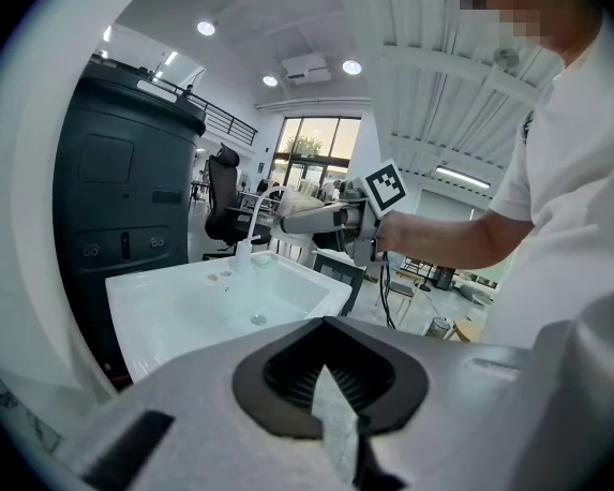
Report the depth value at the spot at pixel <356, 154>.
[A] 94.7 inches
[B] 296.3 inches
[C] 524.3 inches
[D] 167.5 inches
D
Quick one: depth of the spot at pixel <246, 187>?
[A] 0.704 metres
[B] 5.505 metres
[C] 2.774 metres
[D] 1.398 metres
B
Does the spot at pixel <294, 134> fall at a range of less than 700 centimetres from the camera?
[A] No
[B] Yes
B
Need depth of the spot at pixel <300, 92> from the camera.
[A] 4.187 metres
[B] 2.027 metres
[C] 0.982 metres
A
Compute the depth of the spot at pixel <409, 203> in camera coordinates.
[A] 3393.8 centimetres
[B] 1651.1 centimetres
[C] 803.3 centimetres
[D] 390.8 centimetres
D
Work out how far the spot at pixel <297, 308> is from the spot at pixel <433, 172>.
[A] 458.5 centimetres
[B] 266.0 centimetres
A
